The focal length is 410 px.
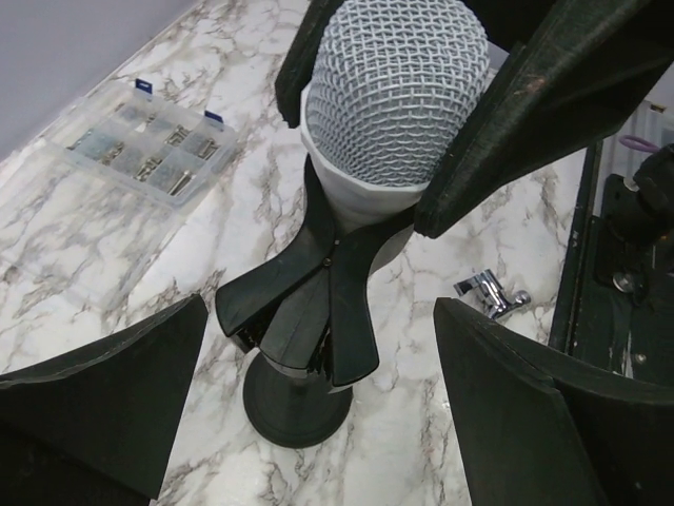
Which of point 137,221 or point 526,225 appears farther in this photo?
point 526,225

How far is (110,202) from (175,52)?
1.003 ft

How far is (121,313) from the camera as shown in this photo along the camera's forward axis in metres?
0.444

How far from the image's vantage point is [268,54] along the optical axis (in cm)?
68.2

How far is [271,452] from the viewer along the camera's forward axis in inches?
15.44

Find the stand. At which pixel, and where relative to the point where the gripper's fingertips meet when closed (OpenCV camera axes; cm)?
[295,406], offset (-3.7, 12.5, 25.1)

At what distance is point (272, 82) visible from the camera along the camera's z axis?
25.49 inches

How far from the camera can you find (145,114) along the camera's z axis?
0.580 metres

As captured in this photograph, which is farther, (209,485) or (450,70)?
(209,485)

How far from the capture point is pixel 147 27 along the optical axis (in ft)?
2.166

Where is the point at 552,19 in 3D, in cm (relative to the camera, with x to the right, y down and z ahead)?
(4.5, -5.1, 8.7)

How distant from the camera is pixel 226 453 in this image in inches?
15.28

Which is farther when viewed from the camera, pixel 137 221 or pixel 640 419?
pixel 137 221

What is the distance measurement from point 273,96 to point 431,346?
438mm

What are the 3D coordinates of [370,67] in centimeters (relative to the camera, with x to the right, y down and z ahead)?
(0.6, -4.1, 8.8)

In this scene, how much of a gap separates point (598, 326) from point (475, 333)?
47.5 cm

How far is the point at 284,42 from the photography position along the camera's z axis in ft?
2.297

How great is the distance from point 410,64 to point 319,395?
14.56 inches
